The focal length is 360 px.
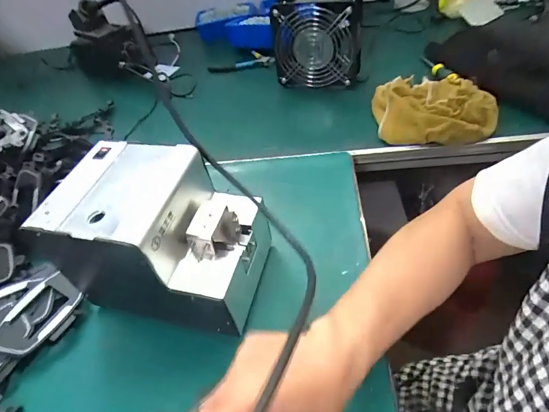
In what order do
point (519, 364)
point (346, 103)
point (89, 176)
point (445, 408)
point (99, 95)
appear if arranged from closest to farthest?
point (519, 364)
point (89, 176)
point (445, 408)
point (346, 103)
point (99, 95)

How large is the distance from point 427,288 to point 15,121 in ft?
2.146

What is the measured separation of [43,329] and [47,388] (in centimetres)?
5.9

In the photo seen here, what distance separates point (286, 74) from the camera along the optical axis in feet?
2.262

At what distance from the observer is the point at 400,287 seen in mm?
300

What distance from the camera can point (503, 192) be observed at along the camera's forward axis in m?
0.290

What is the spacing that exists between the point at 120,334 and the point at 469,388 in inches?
15.00

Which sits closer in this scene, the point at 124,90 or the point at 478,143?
the point at 478,143

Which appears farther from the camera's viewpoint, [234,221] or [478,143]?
[478,143]

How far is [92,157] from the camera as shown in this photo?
0.357 metres

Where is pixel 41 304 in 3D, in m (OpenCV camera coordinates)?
(-0.263, 0.110, 0.398)

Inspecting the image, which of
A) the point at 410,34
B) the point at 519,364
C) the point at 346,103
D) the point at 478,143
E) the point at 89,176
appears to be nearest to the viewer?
the point at 519,364

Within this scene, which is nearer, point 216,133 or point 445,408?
point 445,408

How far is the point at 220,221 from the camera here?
13.56 inches

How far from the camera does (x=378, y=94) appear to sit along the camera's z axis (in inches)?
22.64

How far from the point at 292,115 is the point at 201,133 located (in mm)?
209

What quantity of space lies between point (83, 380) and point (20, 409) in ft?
0.192

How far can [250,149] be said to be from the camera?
82.5 centimetres

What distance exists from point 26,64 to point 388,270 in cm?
109.5

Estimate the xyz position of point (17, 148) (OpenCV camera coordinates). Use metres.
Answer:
(-0.404, -0.091, 0.552)

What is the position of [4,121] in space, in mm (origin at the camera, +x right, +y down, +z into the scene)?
(-443, -139, 578)

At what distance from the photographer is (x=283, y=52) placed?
69.2 centimetres

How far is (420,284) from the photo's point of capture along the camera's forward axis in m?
0.305
